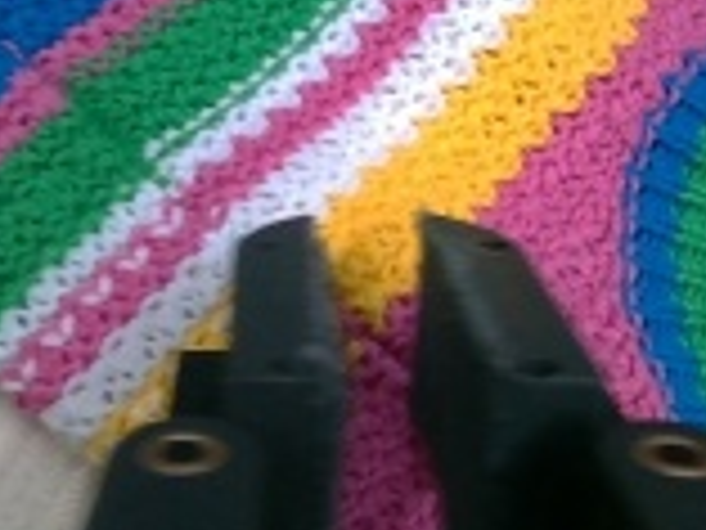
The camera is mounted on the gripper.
The sweater @ (681, 38) is how far from the point at (564, 168)?
1. 5.4 centimetres
2. 21.8 centimetres
3. 2.7 centimetres
4. 10.9 centimetres
3
The point at (622, 464) is how far from the point at (258, 410)?
1. 0.3 centimetres
2. 2.6 centimetres
3. 1.3 centimetres
4. 0.6 centimetres
2
The point at (155, 195) is how far from the point at (227, 15)?
2.8 centimetres
The point at (420, 11) is how far from the point at (546, 136)?
2.4 centimetres
Tell me the distance between the camera and the point at (622, 464).
1. 4.3 centimetres
2. 6.8 centimetres
2
Between the sweater @ (681, 38) and the point at (258, 410), which is further from where the shot was taken?
1. the sweater @ (681, 38)
2. the point at (258, 410)
1
What distance is the point at (546, 136) from the camera at?
1. 24.9 centimetres
2. 47.2 centimetres
3. 13.1 centimetres
3
the depth at the point at (227, 15)?
1. 6.9 centimetres
2. 3.7 centimetres
3. 12.8 centimetres
4. 23.9 centimetres
3
